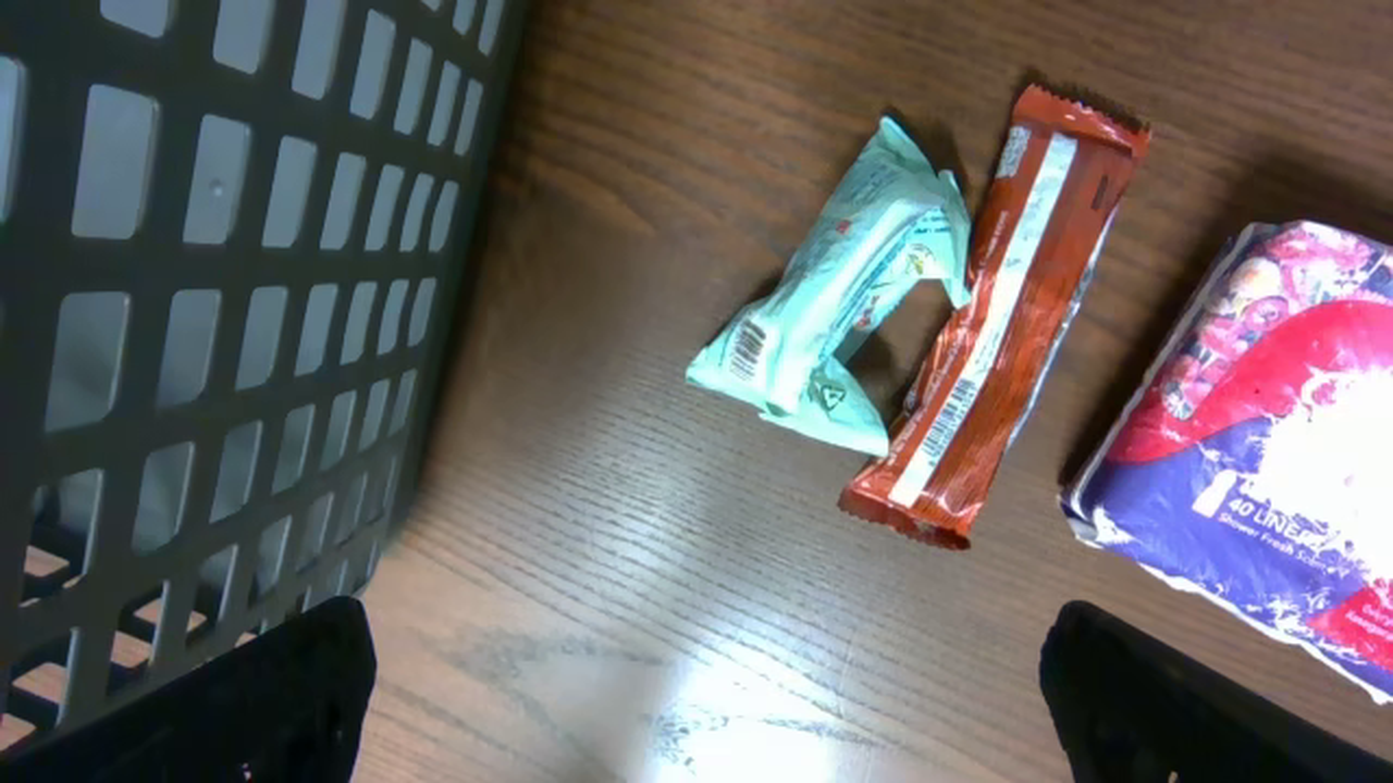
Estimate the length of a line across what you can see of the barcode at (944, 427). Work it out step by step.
True size ≈ 3.3 cm
Opposite edges: (927, 459), (970, 381)
Size in the image = sqrt((970 - 927)^2 + (459 - 381)^2) = 89 px
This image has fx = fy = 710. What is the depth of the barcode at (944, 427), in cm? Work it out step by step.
Depth = focal length * true size / size in the image = 710 * 3.3 / 89 = 26.3 cm
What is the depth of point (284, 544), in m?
0.212
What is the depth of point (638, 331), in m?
0.305
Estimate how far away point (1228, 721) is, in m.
0.064
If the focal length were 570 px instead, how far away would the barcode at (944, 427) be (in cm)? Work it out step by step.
Depth = focal length * true size / size in the image = 570 * 3.3 / 89 = 21.1 cm
